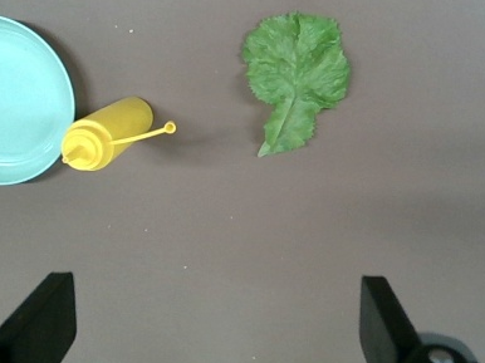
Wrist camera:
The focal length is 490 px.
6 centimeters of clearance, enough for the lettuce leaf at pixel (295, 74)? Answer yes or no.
No

